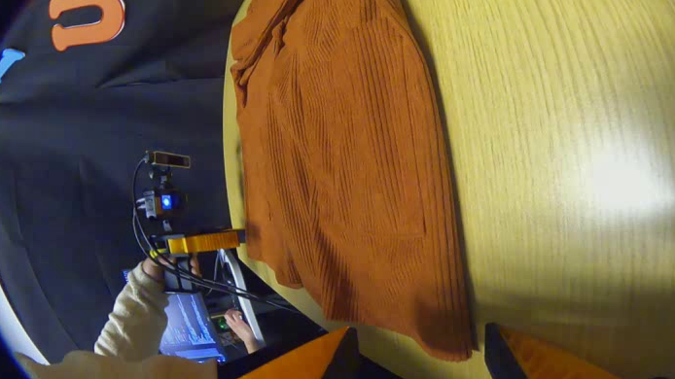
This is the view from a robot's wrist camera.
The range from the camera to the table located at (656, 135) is 58 mm.
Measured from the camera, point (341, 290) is 220 mm away.
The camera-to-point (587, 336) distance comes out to 81 mm.
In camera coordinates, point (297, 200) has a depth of 249 mm.
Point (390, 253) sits 169 mm from the camera.
